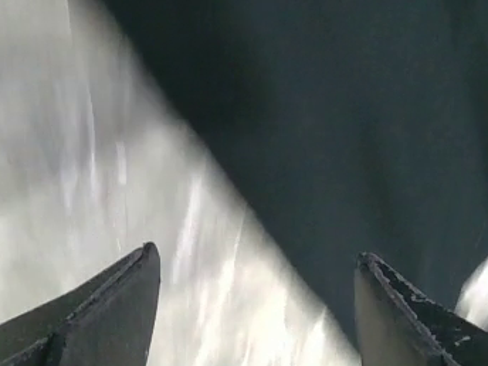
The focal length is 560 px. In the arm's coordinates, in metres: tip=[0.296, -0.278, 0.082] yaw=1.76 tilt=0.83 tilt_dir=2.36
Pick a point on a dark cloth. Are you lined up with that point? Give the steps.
Dark cloth: pixel (351, 16)
Spot straight below the gripper: (127, 179)
Offset right in the image ≈ 0.105 m
Offset up in the image ≈ 0.047 m
Image right, in the arm's axes = (cos(yaw), sin(yaw)) = (cos(1.76), sin(1.76)) = (-0.188, 0.982)
Image up, in the arm's axes = (-sin(yaw), cos(yaw)) = (-0.982, -0.188)
Move = offset right × image right + offset up × image up = 0.105 × (-0.188, 0.982) + 0.047 × (-0.982, -0.188) = (-0.066, 0.094) m
Goal = tip + move = (0.296, -0.278) + (-0.066, 0.094) = (0.230, -0.184) m
Distance to move = √((-0.066)² + 0.094²) = 0.115 m
Lined up (within 0.02 m)? 0.115 ≥ 0.02, so no
